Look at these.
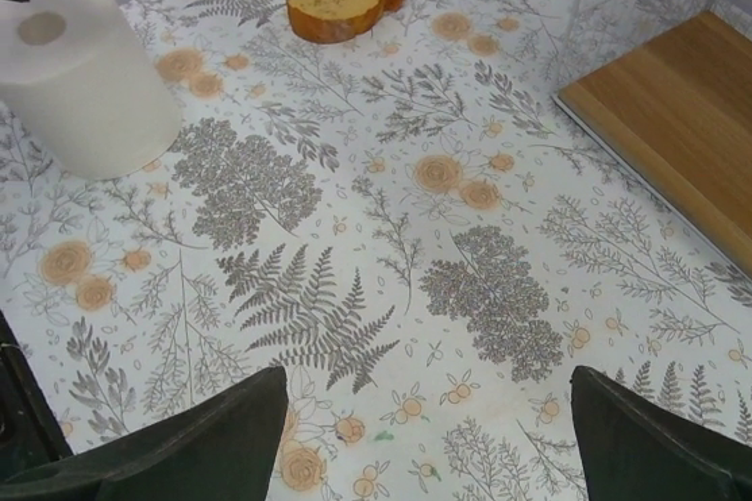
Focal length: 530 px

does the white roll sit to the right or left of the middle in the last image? Left.
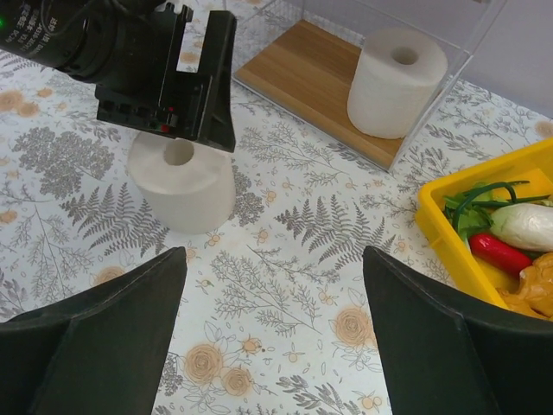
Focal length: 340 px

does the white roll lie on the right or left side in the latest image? Right.
